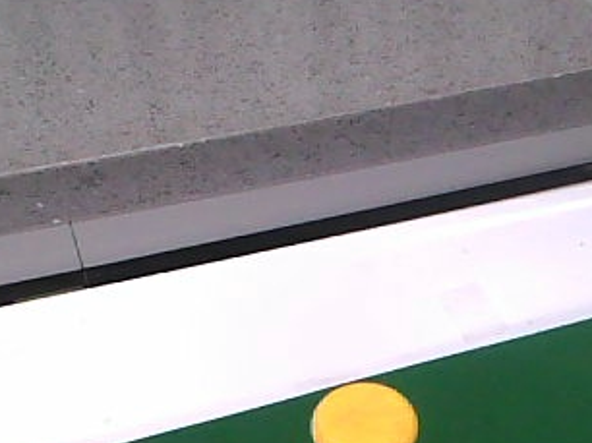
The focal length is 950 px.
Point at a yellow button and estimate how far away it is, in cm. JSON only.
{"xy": [364, 424], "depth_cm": 31.3}
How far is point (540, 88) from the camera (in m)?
0.59
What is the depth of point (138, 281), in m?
0.61
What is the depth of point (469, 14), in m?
0.65
